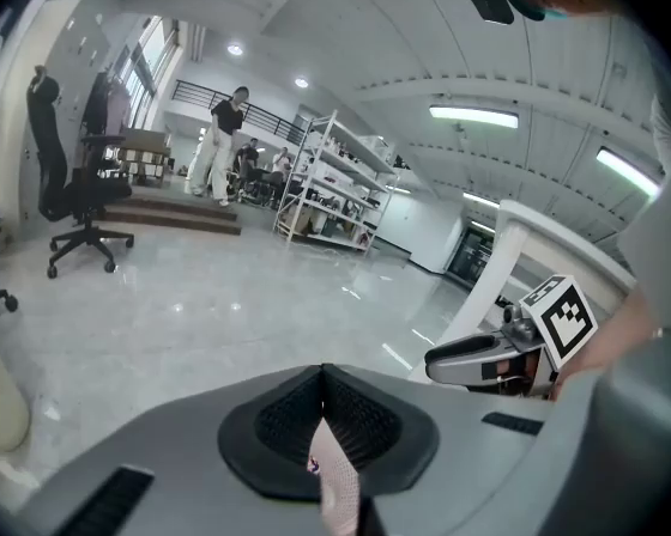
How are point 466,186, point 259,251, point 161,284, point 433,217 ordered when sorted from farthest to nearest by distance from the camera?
1. point 433,217
2. point 466,186
3. point 259,251
4. point 161,284

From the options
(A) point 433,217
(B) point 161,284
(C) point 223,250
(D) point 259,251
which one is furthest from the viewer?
(A) point 433,217

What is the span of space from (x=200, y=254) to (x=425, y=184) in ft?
20.438

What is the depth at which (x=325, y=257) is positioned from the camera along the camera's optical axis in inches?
101.30

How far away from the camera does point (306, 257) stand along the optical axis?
223.0 centimetres

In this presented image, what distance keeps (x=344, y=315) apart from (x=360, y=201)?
2566mm

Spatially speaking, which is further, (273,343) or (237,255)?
(237,255)

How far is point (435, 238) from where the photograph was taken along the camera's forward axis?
5.381 metres

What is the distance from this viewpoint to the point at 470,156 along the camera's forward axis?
3.051 m

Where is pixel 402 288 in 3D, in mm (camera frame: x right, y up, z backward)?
(996, -307, -2634)

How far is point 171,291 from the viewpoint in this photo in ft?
2.503

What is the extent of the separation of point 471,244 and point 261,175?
247.97 inches

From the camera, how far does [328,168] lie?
2662 mm

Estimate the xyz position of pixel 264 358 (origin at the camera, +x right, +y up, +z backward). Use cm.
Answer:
(-29.7, -38.2, -67.5)

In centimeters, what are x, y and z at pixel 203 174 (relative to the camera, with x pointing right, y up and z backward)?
(-173.4, 128.8, -192.5)

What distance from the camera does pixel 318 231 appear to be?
3.092m

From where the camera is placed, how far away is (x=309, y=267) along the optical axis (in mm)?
1969

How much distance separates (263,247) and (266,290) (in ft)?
3.204

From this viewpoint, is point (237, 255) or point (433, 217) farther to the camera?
point (433, 217)

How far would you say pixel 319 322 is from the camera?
3.567ft

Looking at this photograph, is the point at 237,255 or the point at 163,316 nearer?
the point at 163,316

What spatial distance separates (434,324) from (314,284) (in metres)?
1.345

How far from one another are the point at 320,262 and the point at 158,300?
5.832ft
